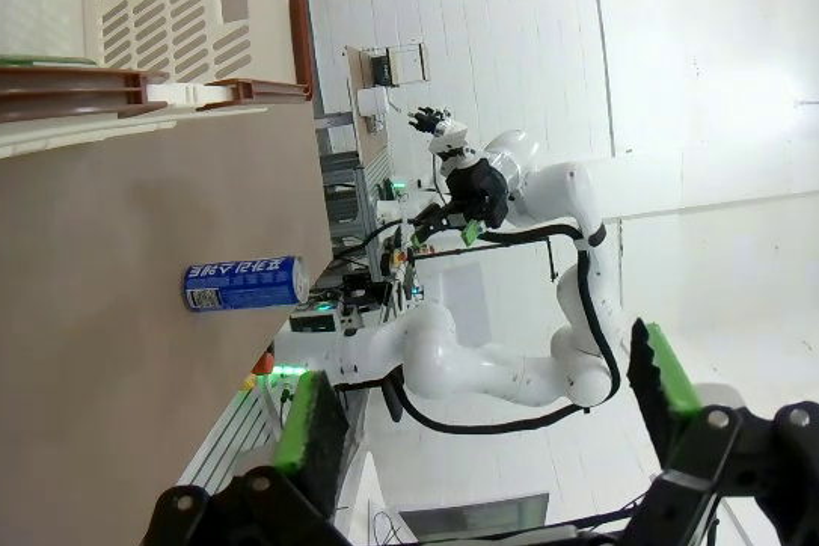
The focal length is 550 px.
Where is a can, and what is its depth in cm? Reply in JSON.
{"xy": [264, 281], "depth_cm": 53.9}
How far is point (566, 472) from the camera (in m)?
3.56
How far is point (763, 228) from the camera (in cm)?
434.1
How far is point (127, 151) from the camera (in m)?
0.45
